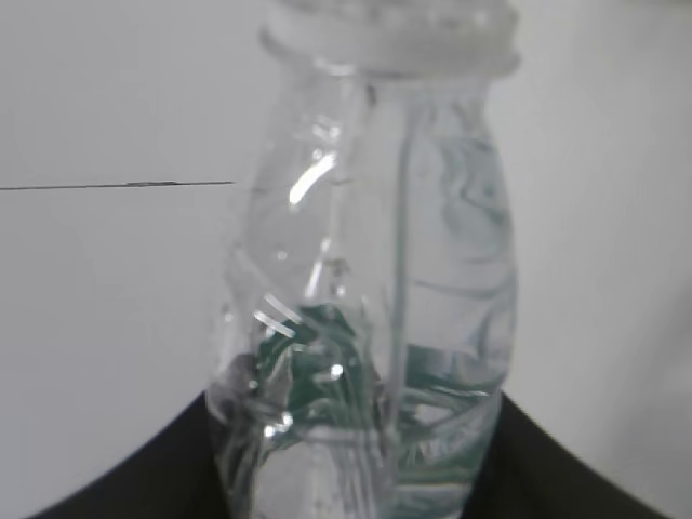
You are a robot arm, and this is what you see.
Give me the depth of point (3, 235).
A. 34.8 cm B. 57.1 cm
A
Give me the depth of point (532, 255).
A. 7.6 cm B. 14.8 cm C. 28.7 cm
C
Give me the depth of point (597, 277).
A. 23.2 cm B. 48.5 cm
A
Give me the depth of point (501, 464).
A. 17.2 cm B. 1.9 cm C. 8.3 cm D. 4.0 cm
C
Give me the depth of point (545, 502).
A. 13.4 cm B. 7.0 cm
B
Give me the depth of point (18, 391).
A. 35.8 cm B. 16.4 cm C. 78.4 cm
A
